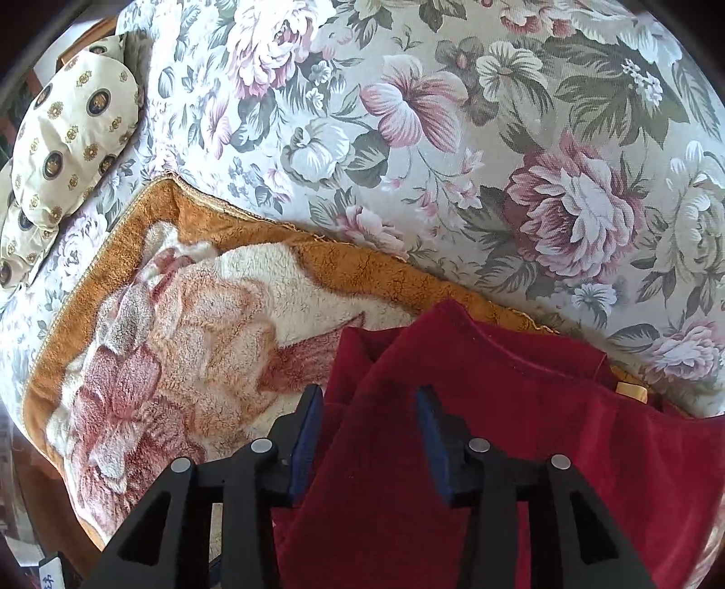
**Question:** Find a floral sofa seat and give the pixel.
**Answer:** column 454, row 136

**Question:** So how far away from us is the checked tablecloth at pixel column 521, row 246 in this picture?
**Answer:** I don't see any checked tablecloth in this image.

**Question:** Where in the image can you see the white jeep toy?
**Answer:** No white jeep toy in view, so I can't say.

